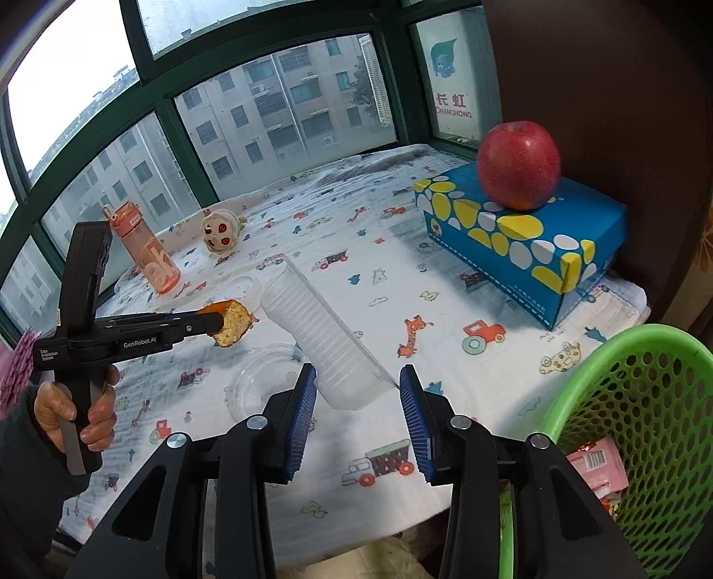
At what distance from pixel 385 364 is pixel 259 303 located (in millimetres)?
210

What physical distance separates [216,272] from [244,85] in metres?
0.501

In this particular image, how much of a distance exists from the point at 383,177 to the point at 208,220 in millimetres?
393

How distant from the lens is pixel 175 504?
0.134 ft

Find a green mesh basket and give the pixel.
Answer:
(641, 400)

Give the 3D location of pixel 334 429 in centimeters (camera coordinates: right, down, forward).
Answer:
(-1.8, 10.6, 21.4)

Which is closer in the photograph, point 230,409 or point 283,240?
point 230,409

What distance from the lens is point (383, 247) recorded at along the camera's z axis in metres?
0.380

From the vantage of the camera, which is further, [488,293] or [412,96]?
[412,96]

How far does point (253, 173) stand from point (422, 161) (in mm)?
452

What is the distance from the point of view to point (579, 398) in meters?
0.124

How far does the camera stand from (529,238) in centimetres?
18.3

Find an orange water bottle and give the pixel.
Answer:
[149, 254]

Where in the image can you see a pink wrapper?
(594, 463)

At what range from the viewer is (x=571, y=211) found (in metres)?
0.190

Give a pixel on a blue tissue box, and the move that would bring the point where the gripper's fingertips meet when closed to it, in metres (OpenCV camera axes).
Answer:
(525, 240), offset (0.136, -0.087, 0.058)

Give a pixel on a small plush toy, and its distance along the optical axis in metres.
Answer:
[218,234], 0.488 metres

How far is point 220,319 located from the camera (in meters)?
0.234

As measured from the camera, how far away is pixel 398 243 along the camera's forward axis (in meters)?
0.378

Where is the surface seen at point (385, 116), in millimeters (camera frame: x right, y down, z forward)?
(88, -559, 678)

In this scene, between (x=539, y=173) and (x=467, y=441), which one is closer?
(x=467, y=441)

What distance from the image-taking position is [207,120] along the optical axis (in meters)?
0.516

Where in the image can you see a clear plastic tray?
(323, 343)
